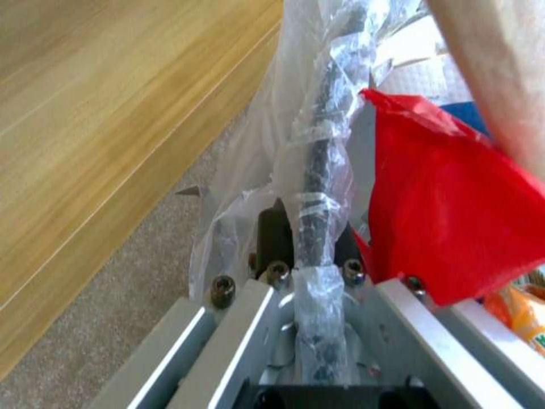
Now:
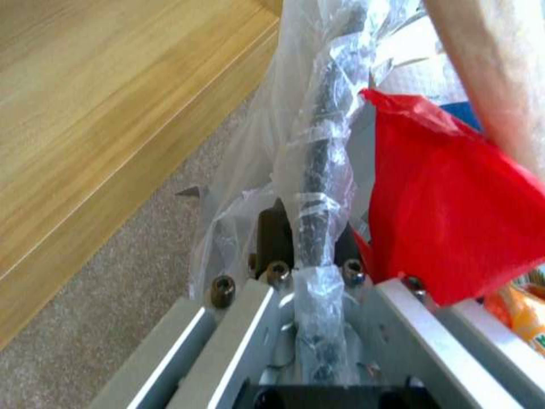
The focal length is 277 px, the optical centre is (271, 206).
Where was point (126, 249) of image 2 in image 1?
[135, 256]
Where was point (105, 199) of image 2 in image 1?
[115, 205]
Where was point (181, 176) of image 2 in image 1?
[186, 182]
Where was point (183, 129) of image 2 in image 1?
[188, 135]
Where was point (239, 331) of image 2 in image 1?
on the gripper
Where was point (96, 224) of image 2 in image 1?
[106, 232]
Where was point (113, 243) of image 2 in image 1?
[121, 251]
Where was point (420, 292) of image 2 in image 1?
on the gripper
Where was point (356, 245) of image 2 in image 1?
on the gripper
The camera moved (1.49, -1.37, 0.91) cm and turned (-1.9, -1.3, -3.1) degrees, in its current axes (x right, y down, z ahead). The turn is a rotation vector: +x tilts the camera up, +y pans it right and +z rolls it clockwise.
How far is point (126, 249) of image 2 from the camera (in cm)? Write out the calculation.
In image 1: (135, 256)
Lens distortion: small, but non-square pixels can throw off triangulation
Depth ≈ 34.0 cm
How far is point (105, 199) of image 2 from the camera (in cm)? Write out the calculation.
In image 1: (115, 205)
Lens distortion: small
Without the rotation = (115, 205) rotated by (1.9, 1.3, 3.1) degrees = (124, 188)
Shift in x = 124 - 105 = 19 px
Pixels from centre = 124 - 271 = -147 px
Depth = (focal length × move right - pixels from centre × move ahead) / shift = (277 × 1.49 - (-147) × 0.91) / 19 = (412.73 - (-133.77)) / 19 = 546.5 / 19 = 28.8 cm
